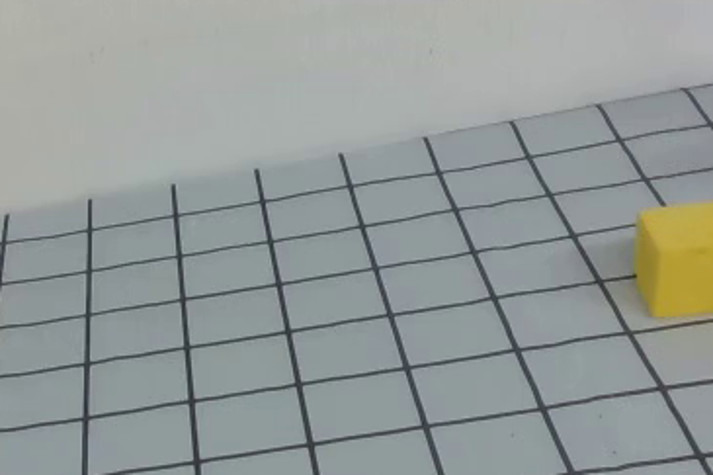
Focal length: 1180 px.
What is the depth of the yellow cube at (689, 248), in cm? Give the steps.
Actual size ≈ 4.8 cm
Endpoints: (689, 206), (689, 313)
Apparent size = 313 - 206 = 107 px
Depth = focal length × actual size / apparent size = 1180 × 4.8 / 107 = 52.9 cm
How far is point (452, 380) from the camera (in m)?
0.533
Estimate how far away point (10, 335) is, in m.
0.614
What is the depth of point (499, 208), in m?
0.635
